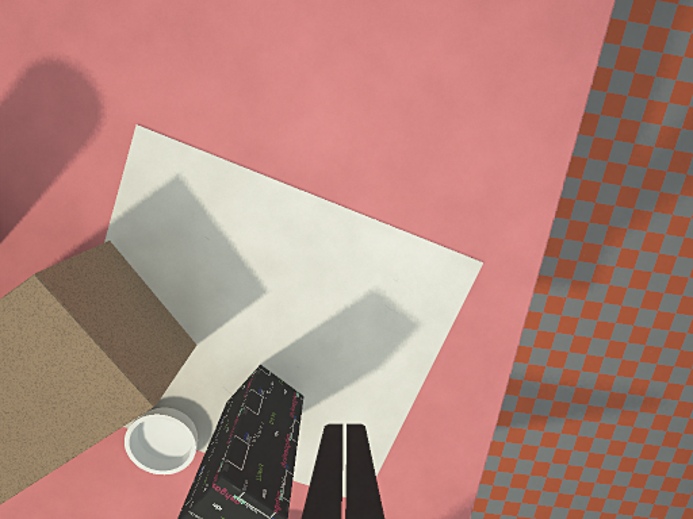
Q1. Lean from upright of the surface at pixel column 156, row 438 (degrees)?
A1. 90°

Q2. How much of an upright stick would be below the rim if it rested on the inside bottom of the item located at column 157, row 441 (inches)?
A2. 0.4 inches

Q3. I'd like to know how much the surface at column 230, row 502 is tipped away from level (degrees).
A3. 0°

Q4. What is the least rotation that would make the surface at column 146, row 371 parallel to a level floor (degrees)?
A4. 90°

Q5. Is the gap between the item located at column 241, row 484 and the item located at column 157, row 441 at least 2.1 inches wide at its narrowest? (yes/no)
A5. No

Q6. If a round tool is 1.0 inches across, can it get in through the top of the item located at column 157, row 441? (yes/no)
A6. Yes

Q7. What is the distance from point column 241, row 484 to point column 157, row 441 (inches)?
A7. 6.3 inches

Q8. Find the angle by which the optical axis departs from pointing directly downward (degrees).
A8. 15°

